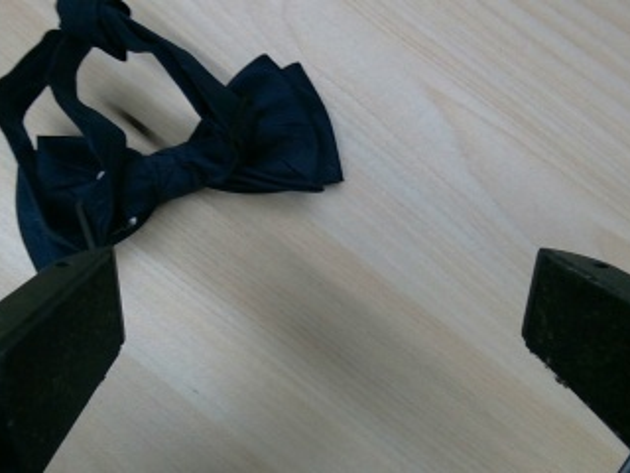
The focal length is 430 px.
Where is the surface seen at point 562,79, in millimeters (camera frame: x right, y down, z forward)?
(96, -61, 173)

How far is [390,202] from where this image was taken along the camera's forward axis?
6.50 inches

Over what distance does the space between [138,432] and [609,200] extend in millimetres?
199

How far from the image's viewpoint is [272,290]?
0.16 metres

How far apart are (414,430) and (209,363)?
80mm

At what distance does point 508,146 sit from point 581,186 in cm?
3.2

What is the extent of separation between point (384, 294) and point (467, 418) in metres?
0.06

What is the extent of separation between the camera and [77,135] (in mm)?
156

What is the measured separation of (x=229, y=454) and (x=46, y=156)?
12.7cm

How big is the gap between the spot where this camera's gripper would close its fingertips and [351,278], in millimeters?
52

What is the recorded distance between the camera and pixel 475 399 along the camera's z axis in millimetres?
164

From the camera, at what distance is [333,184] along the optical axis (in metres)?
0.16

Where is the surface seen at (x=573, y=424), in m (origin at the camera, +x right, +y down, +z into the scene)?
(0.097, 0.071, 0.167)

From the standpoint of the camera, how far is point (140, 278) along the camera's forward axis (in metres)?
0.15

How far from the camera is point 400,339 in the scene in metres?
0.16

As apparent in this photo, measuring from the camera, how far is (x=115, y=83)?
0.521 feet

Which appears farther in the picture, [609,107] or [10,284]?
[609,107]

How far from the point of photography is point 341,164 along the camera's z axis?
0.16 metres

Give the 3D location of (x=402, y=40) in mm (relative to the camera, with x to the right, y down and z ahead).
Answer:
(34, -76, 169)

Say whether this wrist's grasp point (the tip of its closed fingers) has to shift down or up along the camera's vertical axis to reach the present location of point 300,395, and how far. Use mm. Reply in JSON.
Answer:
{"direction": "down", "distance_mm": 52}

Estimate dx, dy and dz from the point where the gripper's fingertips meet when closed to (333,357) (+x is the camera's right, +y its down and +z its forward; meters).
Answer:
(0.006, 0.039, 0.047)

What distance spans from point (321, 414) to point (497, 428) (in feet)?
0.22

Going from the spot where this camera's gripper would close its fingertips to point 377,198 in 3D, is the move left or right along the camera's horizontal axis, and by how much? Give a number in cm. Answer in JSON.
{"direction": "right", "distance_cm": 2.2}
